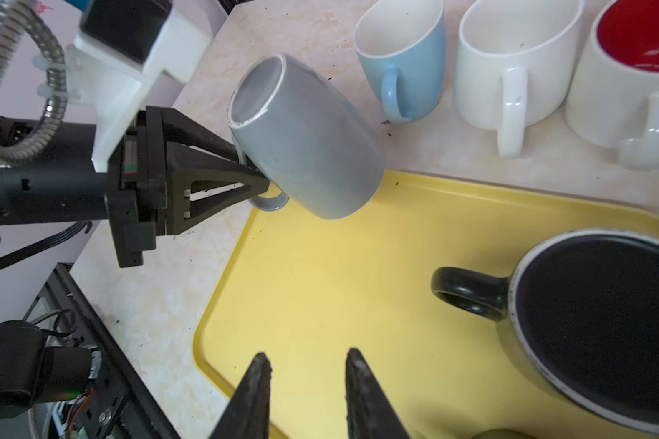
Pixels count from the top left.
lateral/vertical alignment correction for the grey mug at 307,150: 0.1 centimetres to the left, 3.9 centimetres up
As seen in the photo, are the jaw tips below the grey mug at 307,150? Yes
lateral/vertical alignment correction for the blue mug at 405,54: 8.4 centimetres to the right, 9.1 centimetres up
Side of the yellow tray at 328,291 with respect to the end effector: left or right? Right
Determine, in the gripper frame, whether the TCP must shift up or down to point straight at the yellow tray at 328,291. Down
